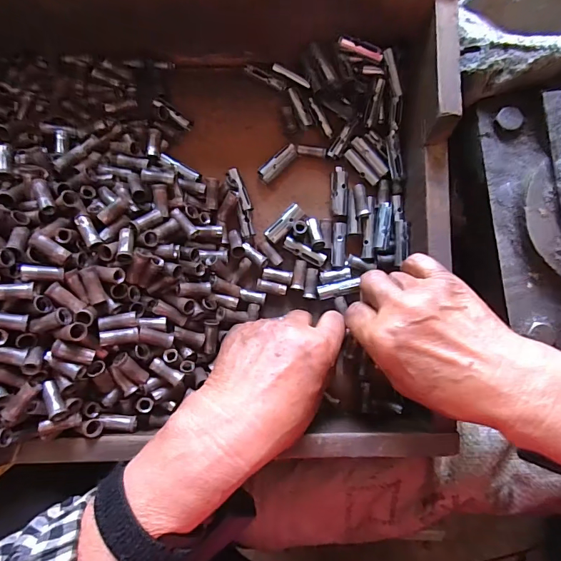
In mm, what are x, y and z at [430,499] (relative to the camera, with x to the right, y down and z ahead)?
(116, 169, 309)

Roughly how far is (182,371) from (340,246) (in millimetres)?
159

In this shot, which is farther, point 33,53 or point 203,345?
point 33,53

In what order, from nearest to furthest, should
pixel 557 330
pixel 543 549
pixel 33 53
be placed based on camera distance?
pixel 557 330
pixel 33 53
pixel 543 549

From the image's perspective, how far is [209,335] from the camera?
1.011 ft

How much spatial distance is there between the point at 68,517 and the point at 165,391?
91 mm

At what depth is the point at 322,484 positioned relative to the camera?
0.32 m

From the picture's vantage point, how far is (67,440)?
27.0cm

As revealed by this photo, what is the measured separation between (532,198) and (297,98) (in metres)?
0.20

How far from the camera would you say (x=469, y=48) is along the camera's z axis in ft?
1.00

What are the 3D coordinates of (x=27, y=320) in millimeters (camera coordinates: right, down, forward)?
(-160, 26, 254)

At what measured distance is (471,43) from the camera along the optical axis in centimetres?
30.5

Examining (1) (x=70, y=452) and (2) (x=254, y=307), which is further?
(2) (x=254, y=307)

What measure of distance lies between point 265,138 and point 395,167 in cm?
11.2

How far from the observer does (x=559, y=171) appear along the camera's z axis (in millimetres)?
290

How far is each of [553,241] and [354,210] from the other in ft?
0.48

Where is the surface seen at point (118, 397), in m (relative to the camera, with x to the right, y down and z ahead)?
(-0.115, 0.083, 0.283)

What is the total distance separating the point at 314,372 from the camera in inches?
10.05

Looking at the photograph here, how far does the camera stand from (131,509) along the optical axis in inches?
8.83

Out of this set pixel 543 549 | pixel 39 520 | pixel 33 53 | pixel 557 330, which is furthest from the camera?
pixel 543 549

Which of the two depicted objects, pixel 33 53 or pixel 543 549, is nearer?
pixel 33 53

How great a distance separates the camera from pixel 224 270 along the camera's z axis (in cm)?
32.4

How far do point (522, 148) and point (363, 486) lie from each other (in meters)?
0.28
